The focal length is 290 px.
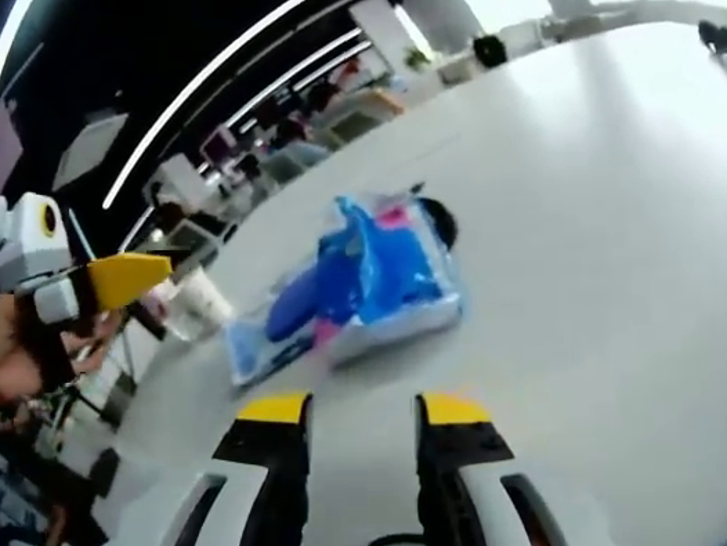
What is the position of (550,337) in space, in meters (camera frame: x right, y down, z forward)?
(0.095, 0.034, 0.125)

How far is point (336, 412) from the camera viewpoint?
16.9 centimetres

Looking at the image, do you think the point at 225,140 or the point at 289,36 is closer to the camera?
the point at 225,140

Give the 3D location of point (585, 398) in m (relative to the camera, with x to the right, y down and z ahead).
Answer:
(0.097, 0.056, 0.092)

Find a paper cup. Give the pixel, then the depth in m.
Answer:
(198, 303), 0.365 m

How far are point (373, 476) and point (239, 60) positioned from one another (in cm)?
569.6

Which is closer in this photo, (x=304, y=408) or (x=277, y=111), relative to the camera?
(x=304, y=408)

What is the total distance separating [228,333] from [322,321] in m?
0.14

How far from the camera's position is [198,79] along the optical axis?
295.7 centimetres

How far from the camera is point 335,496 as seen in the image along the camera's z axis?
122 millimetres

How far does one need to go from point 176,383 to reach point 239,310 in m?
0.15

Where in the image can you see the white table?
(622,234)

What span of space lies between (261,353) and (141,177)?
19.870ft

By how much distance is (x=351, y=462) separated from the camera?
13.6cm

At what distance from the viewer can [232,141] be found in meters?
2.93

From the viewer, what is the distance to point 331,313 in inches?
8.41

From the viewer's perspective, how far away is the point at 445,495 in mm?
54

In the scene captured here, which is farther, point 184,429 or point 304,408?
point 184,429

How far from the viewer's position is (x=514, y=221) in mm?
204
